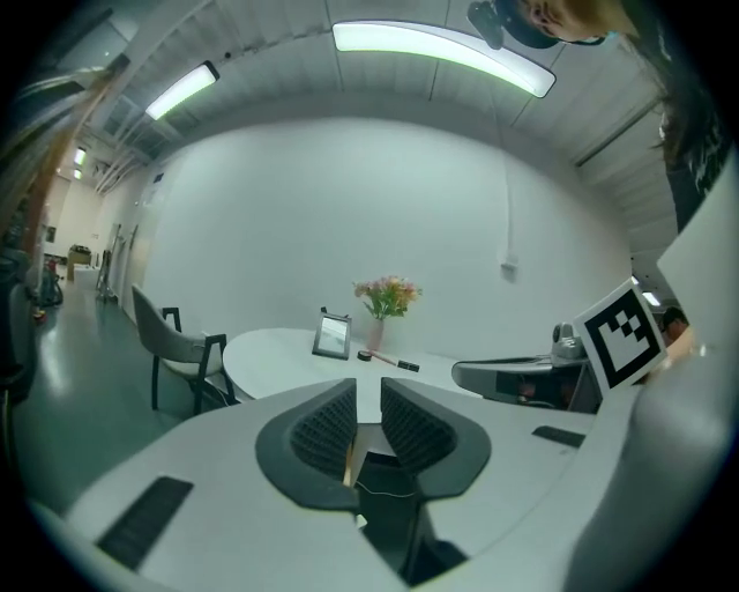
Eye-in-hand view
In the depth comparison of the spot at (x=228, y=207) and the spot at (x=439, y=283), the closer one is the spot at (x=439, y=283).
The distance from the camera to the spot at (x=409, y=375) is 53.0 cm.
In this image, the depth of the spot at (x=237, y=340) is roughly 44.1 cm.
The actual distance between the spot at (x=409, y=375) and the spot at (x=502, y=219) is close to 104.3 cm.
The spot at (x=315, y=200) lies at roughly 94.0 cm from the camera.
